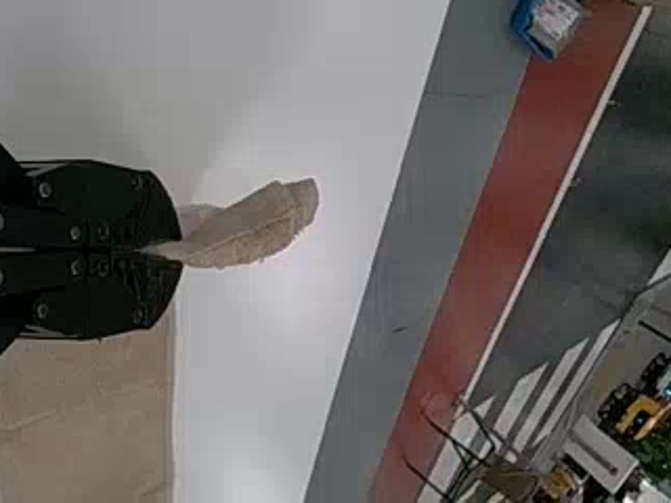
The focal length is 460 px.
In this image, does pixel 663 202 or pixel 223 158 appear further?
pixel 663 202

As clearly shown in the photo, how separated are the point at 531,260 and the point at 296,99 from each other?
303.3 cm

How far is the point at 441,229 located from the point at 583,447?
20.162ft

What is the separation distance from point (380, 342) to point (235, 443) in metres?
1.819

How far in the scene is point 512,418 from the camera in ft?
16.366

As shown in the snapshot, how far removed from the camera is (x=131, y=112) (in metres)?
0.343

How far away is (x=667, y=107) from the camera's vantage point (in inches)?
127.73

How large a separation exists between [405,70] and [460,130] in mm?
1536

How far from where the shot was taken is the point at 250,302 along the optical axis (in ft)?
1.719

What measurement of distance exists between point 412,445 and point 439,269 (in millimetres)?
1811

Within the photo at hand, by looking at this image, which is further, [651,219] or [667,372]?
[667,372]

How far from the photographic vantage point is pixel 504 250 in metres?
2.756

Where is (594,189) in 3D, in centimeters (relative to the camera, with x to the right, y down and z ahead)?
(181.5, -43.5, 316.8)

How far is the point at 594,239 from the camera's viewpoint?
370.5cm

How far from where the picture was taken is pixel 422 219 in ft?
6.783

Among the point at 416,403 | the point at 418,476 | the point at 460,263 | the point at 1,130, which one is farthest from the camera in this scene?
the point at 418,476

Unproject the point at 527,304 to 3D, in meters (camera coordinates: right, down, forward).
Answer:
(1.477, 0.411, 3.493)

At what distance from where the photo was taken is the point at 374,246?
60.0cm

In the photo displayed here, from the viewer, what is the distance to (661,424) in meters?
8.594

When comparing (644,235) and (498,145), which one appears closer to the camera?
(498,145)

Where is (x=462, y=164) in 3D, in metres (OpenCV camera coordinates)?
(0.571, -0.393, 2.044)

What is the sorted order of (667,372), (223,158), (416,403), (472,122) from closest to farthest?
(223,158)
(472,122)
(416,403)
(667,372)

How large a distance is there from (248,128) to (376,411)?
8.707 feet
